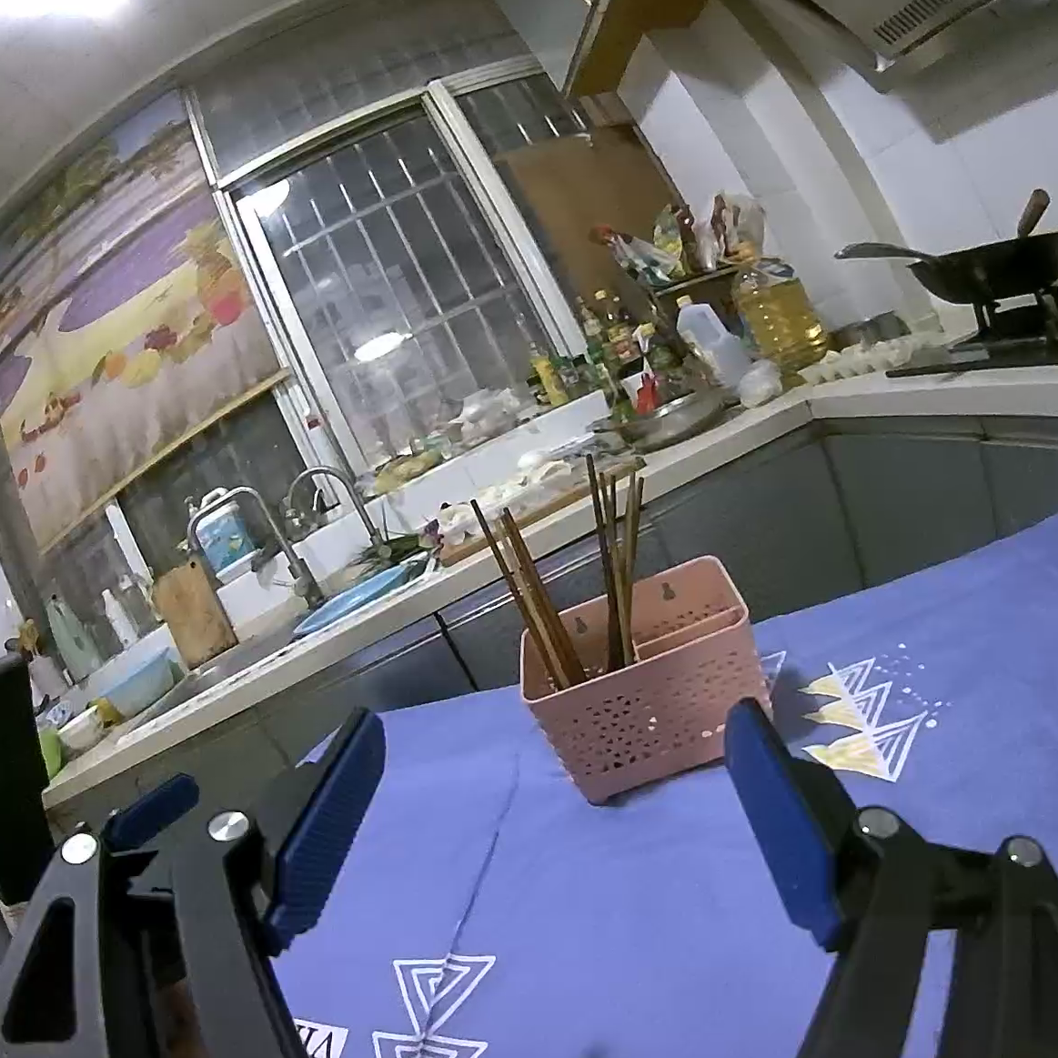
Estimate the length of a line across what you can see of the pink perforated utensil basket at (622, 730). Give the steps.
True size ~ 15.5 cm
Opposite edges: (545, 732), (751, 635)
Size in pixels = sqrt((751 - 545)**2 + (732 - 635)**2) = 228 px
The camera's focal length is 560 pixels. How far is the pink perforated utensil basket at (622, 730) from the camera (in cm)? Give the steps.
Depth = focal length * true size / size in pixels = 560 * 15.5 / 228 = 38.1 cm
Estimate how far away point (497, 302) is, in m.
1.538
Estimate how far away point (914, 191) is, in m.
0.834
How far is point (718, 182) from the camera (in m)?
1.136
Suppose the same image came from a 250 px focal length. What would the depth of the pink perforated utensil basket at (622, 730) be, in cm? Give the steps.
Depth = focal length * true size / size in pixels = 250 * 15.5 / 228 = 17.0 cm
